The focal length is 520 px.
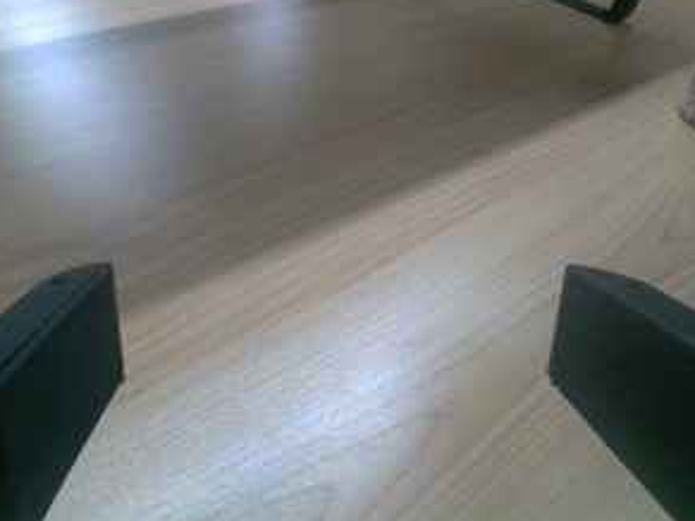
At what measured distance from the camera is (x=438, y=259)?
207mm

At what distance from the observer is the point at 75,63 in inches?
10.96

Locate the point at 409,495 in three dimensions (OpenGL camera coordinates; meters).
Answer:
(0.016, -0.063, -0.142)

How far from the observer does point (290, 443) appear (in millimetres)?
146

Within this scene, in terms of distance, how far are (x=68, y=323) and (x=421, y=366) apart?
12.0 centimetres

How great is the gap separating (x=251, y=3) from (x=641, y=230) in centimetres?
28.9

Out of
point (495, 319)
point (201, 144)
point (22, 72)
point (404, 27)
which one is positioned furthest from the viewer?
point (404, 27)

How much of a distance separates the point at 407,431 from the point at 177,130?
17.7 centimetres

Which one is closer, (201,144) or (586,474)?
(586,474)

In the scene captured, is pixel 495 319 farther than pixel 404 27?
No

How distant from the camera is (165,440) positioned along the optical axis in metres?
0.141

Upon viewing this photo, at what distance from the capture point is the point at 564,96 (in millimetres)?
316

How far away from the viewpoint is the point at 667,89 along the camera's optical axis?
1.109 ft

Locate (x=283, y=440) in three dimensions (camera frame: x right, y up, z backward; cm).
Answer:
(-1.9, -5.1, -14.7)

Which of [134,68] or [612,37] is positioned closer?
[134,68]

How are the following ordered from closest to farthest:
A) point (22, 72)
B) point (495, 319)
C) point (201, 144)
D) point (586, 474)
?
point (586, 474), point (495, 319), point (201, 144), point (22, 72)

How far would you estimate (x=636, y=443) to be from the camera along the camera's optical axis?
0.277ft

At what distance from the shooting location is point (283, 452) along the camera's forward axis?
144 mm

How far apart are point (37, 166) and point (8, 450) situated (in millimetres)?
193

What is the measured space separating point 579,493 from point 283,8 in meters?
0.342

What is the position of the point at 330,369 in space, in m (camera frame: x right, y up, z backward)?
(-0.006, -0.034, -0.165)

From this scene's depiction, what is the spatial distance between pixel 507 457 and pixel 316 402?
5.6cm

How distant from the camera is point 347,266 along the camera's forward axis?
0.648 feet
